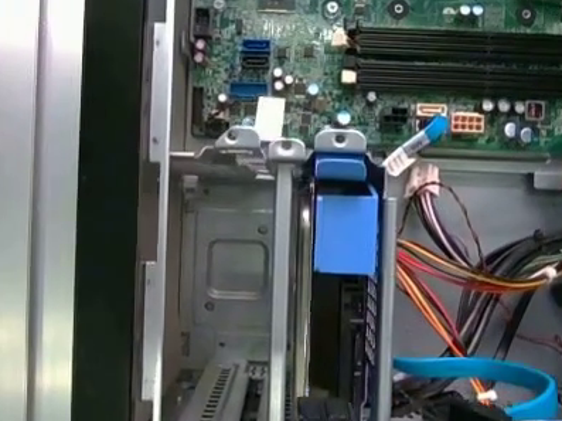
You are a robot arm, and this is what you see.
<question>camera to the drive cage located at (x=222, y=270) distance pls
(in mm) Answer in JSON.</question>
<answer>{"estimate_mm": 348}</answer>
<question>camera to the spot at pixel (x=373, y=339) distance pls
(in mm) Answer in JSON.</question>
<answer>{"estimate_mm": 202}</answer>
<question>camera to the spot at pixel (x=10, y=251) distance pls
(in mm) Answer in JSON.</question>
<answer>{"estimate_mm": 352}</answer>
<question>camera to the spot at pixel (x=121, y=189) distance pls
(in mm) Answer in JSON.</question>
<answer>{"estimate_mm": 175}</answer>
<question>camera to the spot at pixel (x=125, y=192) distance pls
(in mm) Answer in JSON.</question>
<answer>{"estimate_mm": 175}</answer>
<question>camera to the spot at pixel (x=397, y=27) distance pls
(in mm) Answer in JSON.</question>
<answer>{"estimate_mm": 324}</answer>
